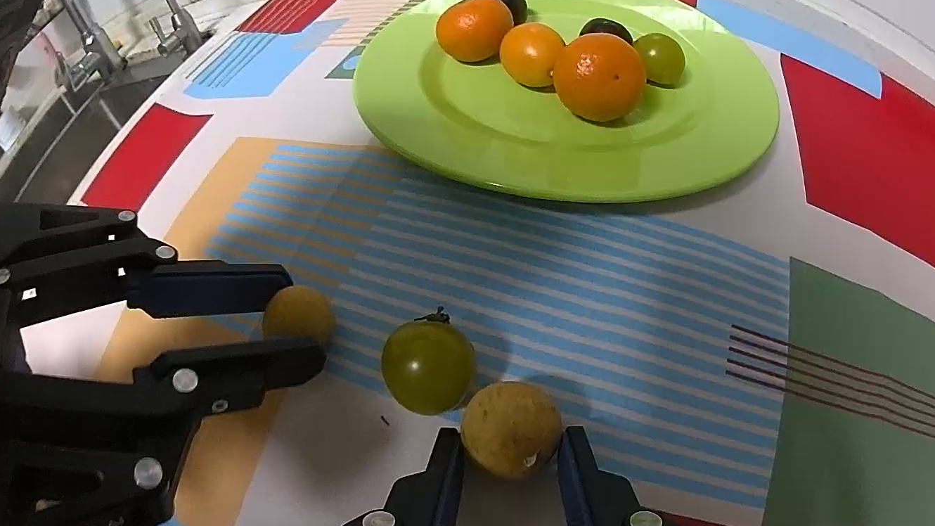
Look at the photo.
**Question:** If I push the plate at (645, 164) from its right side, will it move toward the centre or away from the centre of the photo?
**Answer:** toward the centre

**Question:** Turned upside down by a half turn, would the image show the plate at (645, 164) in its right half?
**Answer:** no

